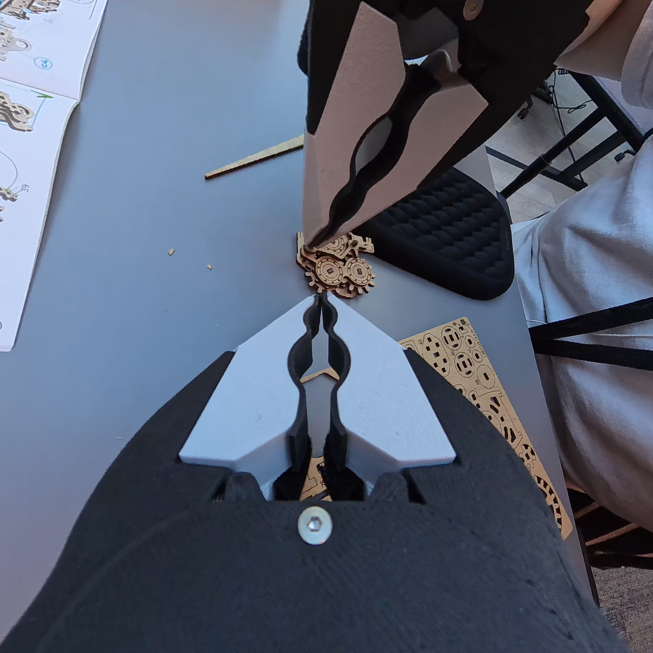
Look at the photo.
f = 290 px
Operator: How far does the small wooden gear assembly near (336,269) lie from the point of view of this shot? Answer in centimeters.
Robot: 19.1 cm or so.
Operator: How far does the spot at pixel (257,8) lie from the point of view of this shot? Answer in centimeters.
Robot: 26.4 cm or so.
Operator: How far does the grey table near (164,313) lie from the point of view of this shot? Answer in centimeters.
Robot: 15.2 cm or so.
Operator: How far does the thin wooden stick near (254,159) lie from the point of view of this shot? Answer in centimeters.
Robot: 20.5 cm or so.
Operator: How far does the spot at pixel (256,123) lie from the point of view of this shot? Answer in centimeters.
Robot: 21.9 cm or so.
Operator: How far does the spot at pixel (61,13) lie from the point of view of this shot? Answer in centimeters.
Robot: 18.2 cm or so.
